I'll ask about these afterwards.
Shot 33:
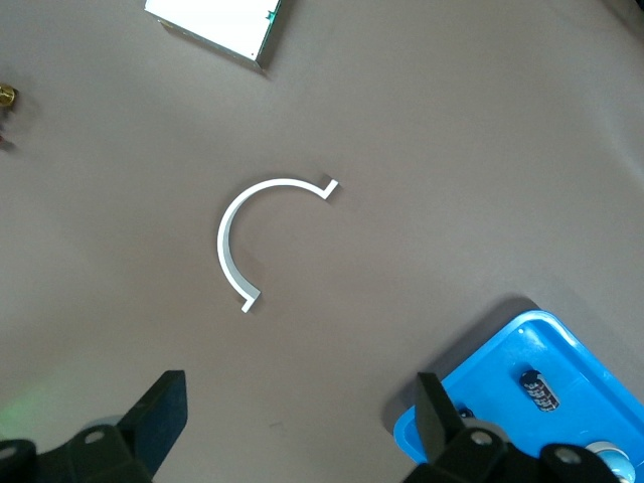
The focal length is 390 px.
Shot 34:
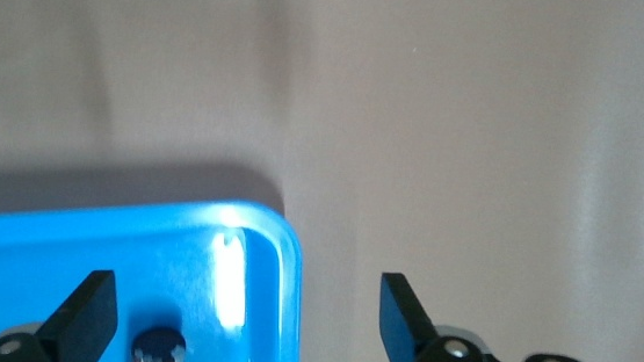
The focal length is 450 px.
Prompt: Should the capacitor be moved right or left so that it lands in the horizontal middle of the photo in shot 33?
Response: left

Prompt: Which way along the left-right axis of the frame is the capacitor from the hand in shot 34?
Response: left

